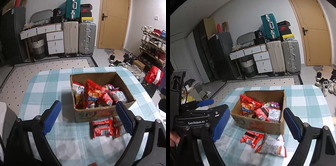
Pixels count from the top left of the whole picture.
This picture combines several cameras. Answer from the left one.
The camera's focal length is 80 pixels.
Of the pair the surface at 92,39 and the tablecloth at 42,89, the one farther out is the surface at 92,39.
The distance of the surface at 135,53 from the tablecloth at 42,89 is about 260.7 cm.
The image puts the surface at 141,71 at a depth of 130.9 cm.
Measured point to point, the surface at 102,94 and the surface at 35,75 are 44.4 cm apart.
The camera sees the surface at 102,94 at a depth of 24.5 cm.
